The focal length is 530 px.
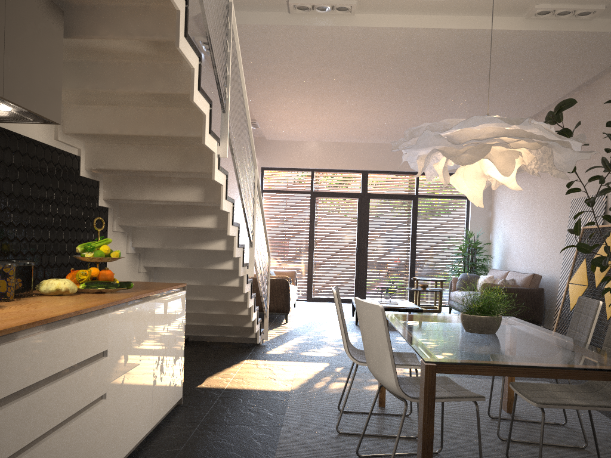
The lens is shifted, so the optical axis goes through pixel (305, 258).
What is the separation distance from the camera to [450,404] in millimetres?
4090

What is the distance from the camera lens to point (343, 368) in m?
5.21

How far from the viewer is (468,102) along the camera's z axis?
25.6 feet

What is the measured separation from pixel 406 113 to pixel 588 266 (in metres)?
3.66

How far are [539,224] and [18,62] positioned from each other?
8.30 metres

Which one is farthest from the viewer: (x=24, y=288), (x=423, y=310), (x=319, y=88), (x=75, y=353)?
(x=423, y=310)

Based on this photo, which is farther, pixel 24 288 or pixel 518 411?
pixel 518 411

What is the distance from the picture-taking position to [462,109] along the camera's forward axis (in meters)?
8.22

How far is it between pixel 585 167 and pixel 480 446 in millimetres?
5878

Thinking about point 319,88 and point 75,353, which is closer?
point 75,353

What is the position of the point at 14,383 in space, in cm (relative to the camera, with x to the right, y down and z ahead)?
(-96, 41, 174)

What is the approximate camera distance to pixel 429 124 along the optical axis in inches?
117

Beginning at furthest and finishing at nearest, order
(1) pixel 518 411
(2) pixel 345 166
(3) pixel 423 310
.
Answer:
(2) pixel 345 166 > (3) pixel 423 310 > (1) pixel 518 411

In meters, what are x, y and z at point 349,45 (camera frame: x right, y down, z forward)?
(0.48, -2.34, 5.81)

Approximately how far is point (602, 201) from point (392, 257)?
5.27 m

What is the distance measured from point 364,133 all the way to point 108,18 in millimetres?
8037

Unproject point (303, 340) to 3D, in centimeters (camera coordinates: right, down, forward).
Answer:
(-3, 105, 673)

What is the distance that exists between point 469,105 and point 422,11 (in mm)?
3088

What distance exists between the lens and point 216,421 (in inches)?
139

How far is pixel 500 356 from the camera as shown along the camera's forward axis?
7.90 feet

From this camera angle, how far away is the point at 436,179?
11519 millimetres

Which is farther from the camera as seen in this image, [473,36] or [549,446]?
[473,36]

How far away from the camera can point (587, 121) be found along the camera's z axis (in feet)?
23.7
